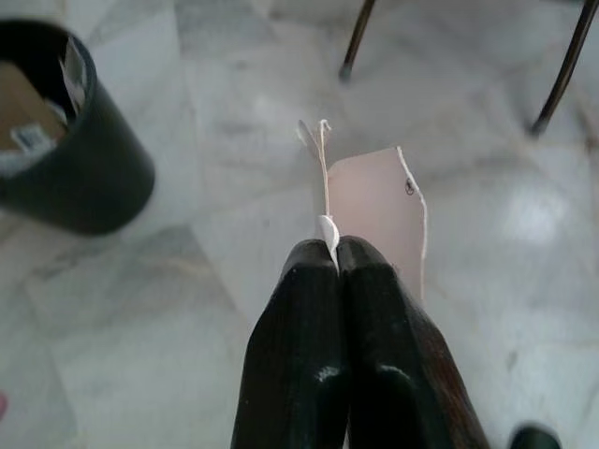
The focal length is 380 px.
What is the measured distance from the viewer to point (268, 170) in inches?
29.76

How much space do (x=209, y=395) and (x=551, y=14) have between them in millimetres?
1055

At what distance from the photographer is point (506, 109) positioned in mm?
788

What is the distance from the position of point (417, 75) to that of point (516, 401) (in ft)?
2.13

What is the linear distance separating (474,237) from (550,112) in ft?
1.09

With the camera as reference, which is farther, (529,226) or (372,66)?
(372,66)

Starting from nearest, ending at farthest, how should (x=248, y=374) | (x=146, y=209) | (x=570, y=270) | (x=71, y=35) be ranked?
1. (x=248, y=374)
2. (x=71, y=35)
3. (x=570, y=270)
4. (x=146, y=209)

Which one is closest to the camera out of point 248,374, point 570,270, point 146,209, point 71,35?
point 248,374

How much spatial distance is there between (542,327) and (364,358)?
2.246ft

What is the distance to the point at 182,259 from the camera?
71.5cm

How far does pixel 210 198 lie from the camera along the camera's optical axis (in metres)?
0.75

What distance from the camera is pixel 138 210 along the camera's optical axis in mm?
766

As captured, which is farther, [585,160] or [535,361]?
[585,160]

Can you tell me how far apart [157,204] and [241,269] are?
0.758 feet

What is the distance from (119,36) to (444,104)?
0.76 meters

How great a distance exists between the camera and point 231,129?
79.5 cm

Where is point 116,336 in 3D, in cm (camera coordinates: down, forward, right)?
(20.2, 67.8, -33.2)

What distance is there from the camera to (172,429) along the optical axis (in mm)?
613

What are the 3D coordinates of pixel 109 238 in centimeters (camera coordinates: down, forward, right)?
(2.9, 76.5, -38.8)

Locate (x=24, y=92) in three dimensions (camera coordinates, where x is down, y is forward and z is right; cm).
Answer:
(-19.2, 55.2, -40.5)

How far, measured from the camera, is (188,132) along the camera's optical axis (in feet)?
2.63

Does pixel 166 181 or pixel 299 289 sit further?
pixel 166 181

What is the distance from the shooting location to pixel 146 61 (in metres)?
0.86
